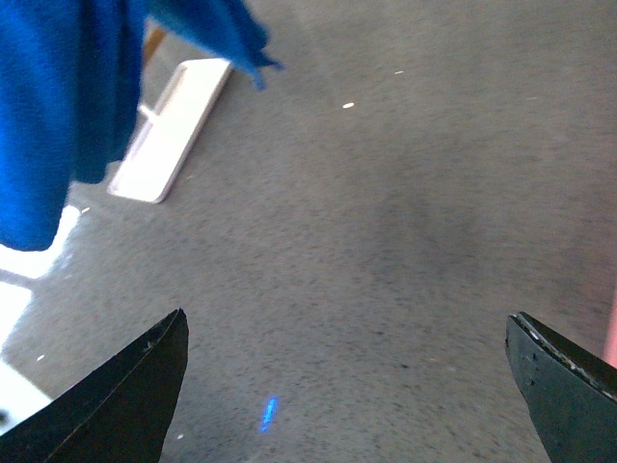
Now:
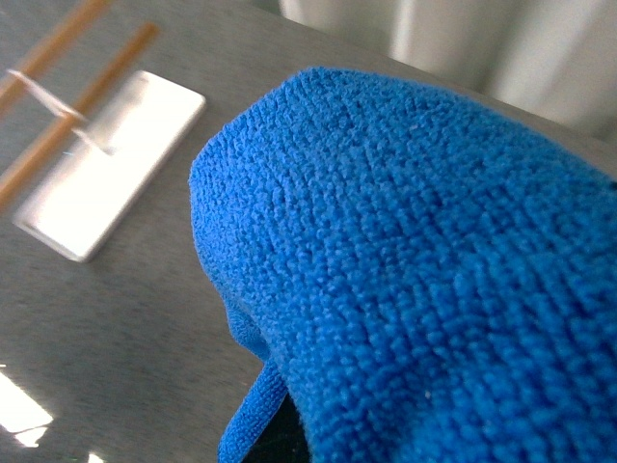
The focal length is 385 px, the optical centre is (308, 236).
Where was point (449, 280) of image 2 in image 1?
out of view
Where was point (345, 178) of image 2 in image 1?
out of view
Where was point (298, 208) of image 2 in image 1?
out of view
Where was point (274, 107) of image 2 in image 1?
out of view
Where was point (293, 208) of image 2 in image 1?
out of view
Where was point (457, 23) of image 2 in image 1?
out of view
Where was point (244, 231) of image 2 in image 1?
out of view
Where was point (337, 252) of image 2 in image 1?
out of view
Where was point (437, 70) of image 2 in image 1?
out of view
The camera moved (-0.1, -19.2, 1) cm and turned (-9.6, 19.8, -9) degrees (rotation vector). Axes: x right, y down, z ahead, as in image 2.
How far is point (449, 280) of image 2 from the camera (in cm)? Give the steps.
In image 1: out of view, so can't triangulate
Depth ≈ 6.0 cm
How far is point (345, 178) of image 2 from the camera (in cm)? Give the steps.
In image 1: out of view, so can't triangulate
Depth ≈ 6.8 cm
